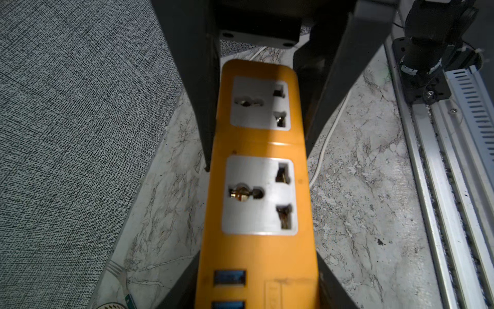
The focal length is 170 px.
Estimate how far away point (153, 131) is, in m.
0.641
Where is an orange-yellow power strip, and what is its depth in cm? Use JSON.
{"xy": [258, 260], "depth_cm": 6.3}
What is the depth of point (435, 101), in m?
0.349
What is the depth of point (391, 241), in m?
0.282
